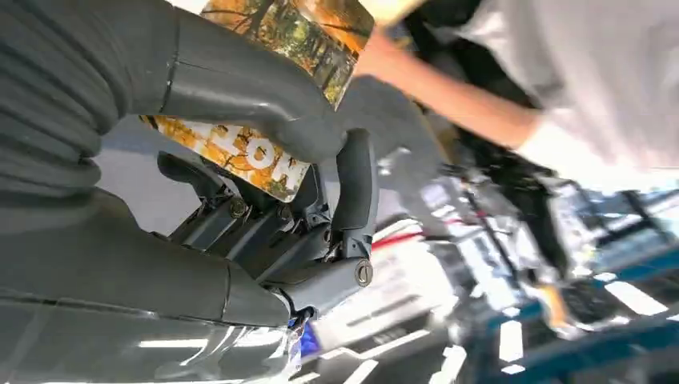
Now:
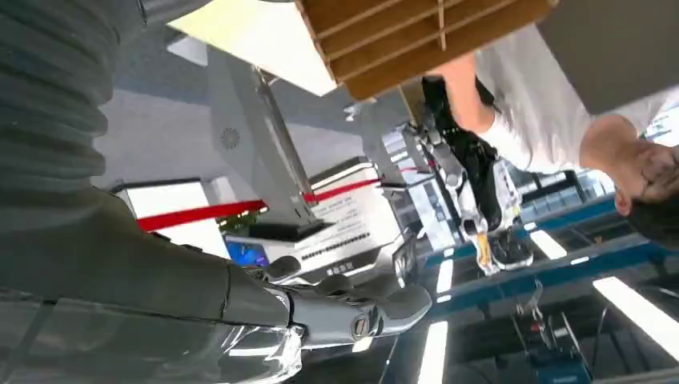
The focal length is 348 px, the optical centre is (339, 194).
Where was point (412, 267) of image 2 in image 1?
[471, 331]
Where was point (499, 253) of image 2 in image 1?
[575, 308]
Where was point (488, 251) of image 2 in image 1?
[560, 307]
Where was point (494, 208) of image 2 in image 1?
[557, 252]
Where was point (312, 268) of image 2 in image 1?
[359, 336]
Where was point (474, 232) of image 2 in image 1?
[539, 285]
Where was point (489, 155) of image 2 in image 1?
[543, 191]
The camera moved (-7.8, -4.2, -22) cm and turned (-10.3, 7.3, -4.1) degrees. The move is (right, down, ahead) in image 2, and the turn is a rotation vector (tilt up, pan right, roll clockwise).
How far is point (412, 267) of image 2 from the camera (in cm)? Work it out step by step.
Match in image 1: (471, 331)
Lens distortion: small
Without the rotation = (471, 331) rotated by (10.3, -7.3, 4.1) degrees = (410, 266)
Parallax in x = 410 - 412 = -2 px, too small to triangulate
Depth ≈ 576.3 cm
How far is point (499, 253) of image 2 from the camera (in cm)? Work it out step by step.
Match in image 1: (575, 308)
Lens distortion: small
Without the rotation = (575, 308) rotated by (10.3, -7.3, 4.1) degrees = (501, 250)
Parallax in y = 250 - 253 = -3 px, too small to triangulate
Depth ≈ 208.6 cm
